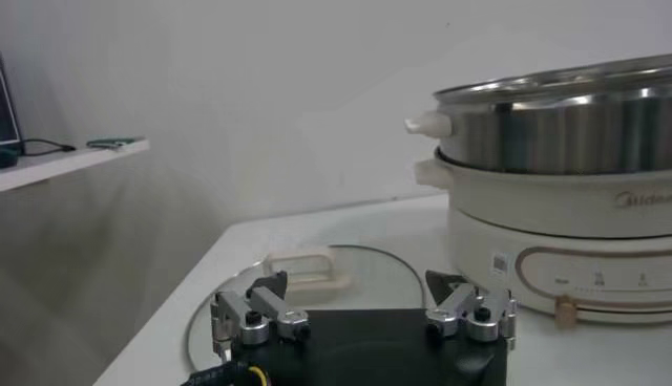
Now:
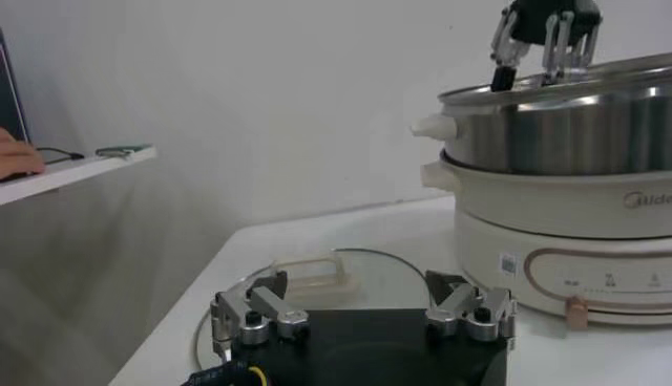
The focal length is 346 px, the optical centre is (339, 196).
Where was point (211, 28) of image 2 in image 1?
[207, 21]
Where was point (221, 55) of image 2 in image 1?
[216, 48]
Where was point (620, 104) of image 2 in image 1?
[612, 104]
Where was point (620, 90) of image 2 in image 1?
[612, 91]
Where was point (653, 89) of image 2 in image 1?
[645, 90]
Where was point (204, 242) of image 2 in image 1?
[197, 237]
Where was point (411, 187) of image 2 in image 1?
[405, 184]
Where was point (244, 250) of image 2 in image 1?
[237, 245]
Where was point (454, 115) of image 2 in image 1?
[448, 113]
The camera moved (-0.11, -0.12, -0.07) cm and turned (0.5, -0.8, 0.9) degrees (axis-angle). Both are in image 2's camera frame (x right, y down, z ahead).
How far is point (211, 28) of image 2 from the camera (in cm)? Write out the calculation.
Same point in image 1: (207, 21)
Lens distortion: small
Without the rotation = (207, 21) rotated by (-0.5, 0.8, -0.9) degrees = (210, 28)
Shift in x = 210 − 211 = -1 px, too small to triangulate
Depth by eye ≈ 65.3 cm
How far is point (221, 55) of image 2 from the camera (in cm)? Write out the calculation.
Same point in image 1: (216, 48)
Lens distortion: small
Without the rotation = (216, 48) rotated by (-0.5, 0.8, -0.9) degrees = (220, 54)
Shift in x = 220 − 221 = -1 px, too small to triangulate
Depth by eye ≈ 66.6 cm
